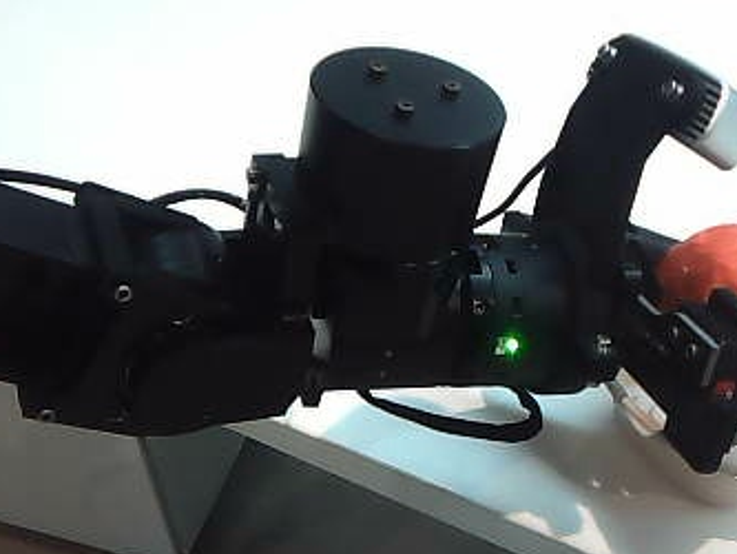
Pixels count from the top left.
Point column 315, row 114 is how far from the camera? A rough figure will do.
30 cm

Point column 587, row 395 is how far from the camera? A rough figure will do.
48 cm

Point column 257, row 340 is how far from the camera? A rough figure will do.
32 cm

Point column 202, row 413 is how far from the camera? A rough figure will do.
33 cm

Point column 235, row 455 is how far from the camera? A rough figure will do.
129 cm

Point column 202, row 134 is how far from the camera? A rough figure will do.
64 cm

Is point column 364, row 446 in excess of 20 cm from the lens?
yep

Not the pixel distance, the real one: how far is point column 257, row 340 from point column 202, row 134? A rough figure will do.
35 cm

